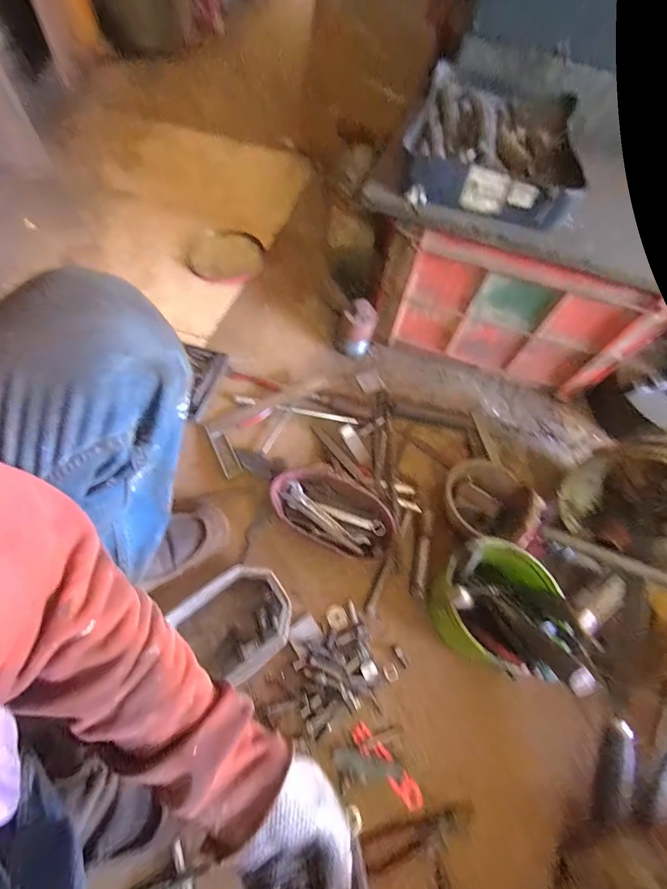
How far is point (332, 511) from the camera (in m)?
0.569
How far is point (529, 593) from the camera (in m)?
0.457
